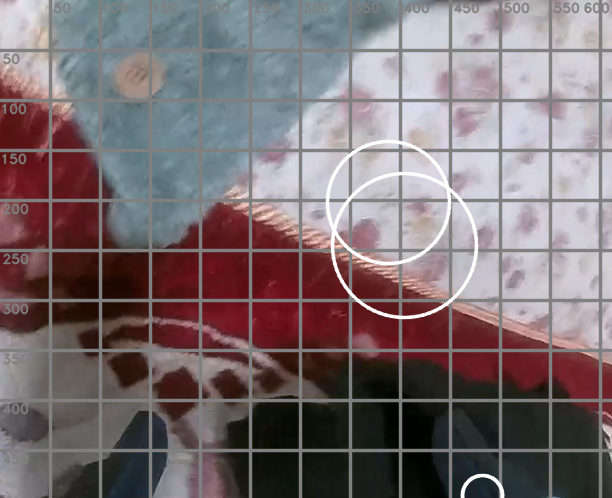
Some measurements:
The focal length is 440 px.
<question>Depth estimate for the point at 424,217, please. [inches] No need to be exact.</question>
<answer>13 inches.</answer>
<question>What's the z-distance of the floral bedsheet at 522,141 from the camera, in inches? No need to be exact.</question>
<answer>13 inches.</answer>
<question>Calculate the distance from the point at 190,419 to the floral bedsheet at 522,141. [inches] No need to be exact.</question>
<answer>13 inches.</answer>
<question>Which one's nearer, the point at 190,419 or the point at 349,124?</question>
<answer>The point at 190,419.</answer>
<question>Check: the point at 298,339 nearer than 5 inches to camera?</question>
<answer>Nope.</answer>
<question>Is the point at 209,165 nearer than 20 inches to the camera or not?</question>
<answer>Yep.</answer>
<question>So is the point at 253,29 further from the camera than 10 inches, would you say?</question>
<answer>Nope.</answer>
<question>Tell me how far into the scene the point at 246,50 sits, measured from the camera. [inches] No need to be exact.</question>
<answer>9 inches.</answer>
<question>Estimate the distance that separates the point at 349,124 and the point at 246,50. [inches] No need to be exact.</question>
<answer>4 inches.</answer>
